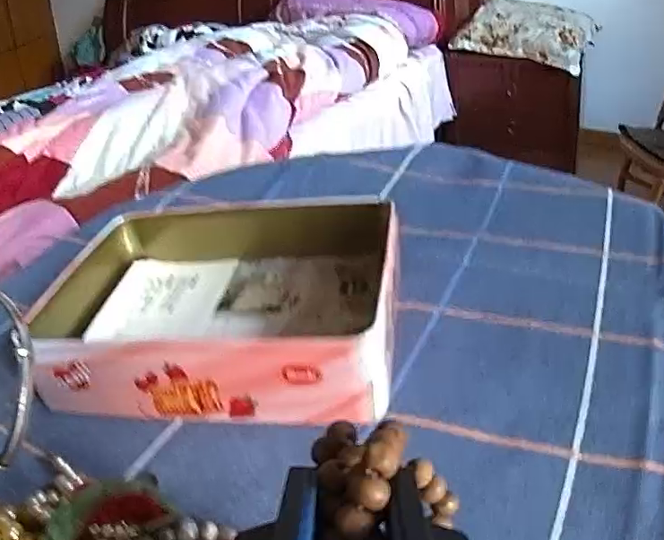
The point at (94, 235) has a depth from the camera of 44.2 cm.
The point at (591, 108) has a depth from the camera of 214.3 cm.
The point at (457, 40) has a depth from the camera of 193.8 cm.
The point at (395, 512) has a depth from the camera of 9.0 cm.
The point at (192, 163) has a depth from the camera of 79.4 cm.
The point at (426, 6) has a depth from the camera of 201.4 cm.
